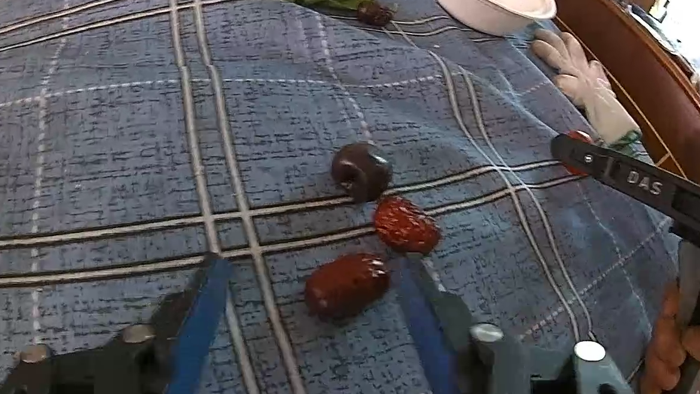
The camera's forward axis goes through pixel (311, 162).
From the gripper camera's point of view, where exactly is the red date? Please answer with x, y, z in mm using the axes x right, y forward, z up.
(11, 116, -43)
